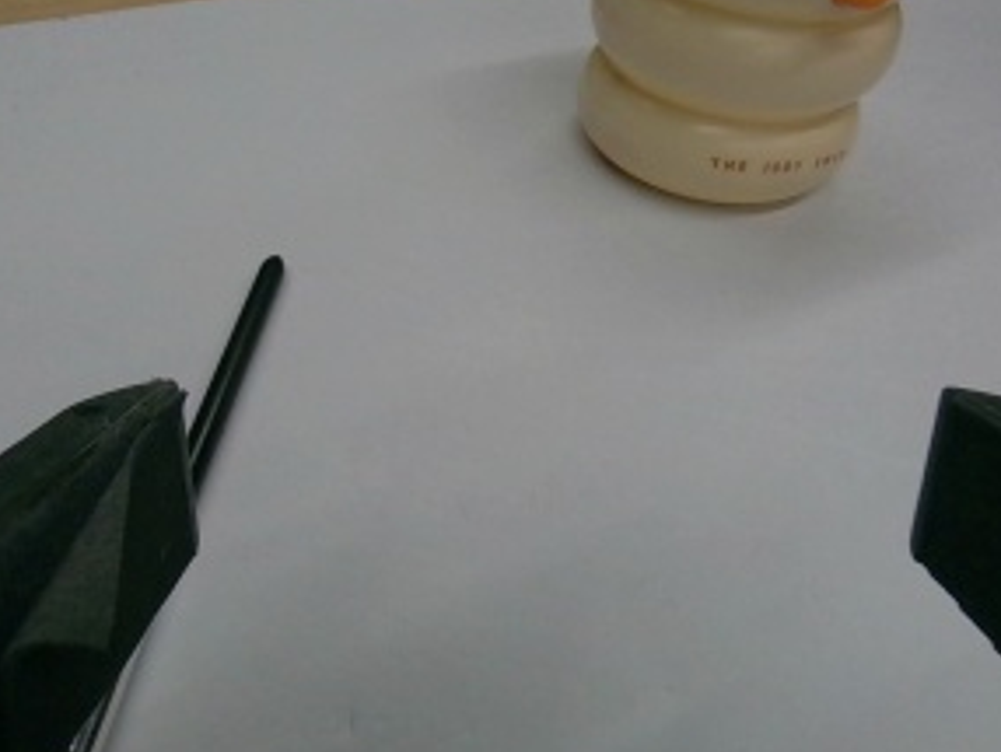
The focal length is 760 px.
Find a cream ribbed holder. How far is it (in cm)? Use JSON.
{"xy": [743, 50], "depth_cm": 22.4}
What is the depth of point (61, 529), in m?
0.07
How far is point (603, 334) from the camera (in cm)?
22.3
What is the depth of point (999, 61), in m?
0.37
